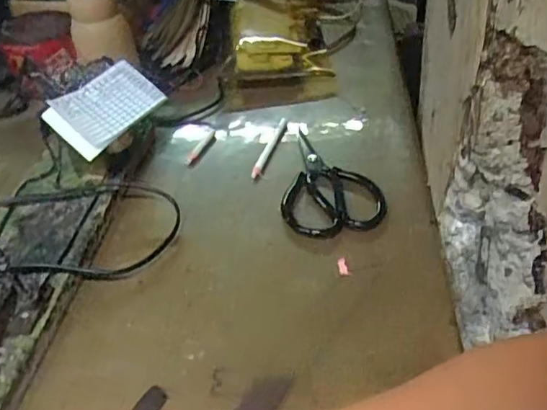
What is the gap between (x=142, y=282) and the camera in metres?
0.525

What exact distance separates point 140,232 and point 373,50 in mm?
551

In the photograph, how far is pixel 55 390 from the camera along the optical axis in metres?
0.443

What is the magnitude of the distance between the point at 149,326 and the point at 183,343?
0.119 feet

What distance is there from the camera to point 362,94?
2.424 feet

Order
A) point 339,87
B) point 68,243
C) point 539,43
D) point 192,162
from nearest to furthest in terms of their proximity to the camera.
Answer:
1. point 539,43
2. point 68,243
3. point 192,162
4. point 339,87

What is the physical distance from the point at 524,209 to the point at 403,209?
16.9 cm

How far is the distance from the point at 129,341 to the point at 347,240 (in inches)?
8.24

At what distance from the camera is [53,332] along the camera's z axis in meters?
0.482

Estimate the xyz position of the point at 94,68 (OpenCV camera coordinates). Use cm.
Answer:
(-18.6, -14.3, 61.4)

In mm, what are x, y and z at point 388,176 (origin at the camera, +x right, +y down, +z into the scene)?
(127, -31, 619)

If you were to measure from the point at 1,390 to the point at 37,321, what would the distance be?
0.195 ft

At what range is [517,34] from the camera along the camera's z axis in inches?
12.93

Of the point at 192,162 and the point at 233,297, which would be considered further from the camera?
the point at 192,162

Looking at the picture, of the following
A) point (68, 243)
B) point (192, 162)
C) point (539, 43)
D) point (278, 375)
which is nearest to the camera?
point (539, 43)

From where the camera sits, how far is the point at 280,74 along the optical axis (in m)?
0.767

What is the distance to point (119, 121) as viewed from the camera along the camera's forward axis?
57.8 centimetres

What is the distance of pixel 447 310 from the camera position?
0.468 meters

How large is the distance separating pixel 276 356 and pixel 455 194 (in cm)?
21.0

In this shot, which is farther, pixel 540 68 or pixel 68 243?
pixel 68 243

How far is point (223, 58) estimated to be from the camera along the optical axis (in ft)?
2.893

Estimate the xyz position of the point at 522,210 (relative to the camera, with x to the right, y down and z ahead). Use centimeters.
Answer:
(18.9, 0.5, 41.6)

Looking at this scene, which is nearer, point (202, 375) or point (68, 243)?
point (202, 375)
